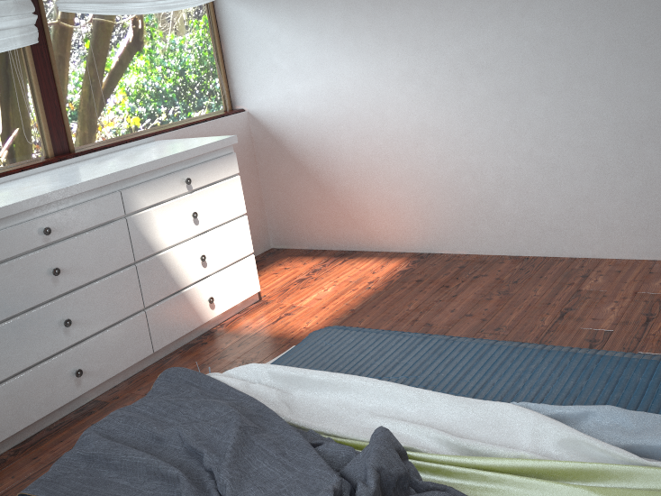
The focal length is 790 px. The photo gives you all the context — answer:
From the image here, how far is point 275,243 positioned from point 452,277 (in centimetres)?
148

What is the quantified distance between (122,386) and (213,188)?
995mm

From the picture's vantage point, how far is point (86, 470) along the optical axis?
6.55ft

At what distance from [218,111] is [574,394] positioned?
3.33m

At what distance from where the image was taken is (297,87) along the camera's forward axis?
4656 millimetres

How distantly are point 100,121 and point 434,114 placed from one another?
1.78 metres

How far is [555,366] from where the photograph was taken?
7.50ft

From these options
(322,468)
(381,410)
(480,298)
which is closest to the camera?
(322,468)

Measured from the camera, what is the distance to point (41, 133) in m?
3.90

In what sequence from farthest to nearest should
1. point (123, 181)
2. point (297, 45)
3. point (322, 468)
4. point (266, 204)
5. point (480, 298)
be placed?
1. point (266, 204)
2. point (297, 45)
3. point (480, 298)
4. point (123, 181)
5. point (322, 468)

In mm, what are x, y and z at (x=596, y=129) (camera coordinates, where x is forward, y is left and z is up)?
(3735, -1300, 574)

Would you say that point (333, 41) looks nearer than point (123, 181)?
No

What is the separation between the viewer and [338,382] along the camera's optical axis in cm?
222

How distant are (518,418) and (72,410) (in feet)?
6.74

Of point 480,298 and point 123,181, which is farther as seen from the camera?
point 480,298

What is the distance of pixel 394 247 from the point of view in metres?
4.63

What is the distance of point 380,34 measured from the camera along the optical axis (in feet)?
13.9

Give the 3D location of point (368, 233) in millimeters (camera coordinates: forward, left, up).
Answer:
(4705, -229, 92)

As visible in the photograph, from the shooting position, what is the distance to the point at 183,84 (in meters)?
4.64

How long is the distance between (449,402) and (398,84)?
2.58 metres

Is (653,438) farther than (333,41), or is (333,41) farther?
(333,41)

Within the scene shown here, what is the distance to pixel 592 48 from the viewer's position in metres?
3.61

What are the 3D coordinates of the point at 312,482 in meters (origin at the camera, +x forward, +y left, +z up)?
(1.65, 0.03, -0.46)
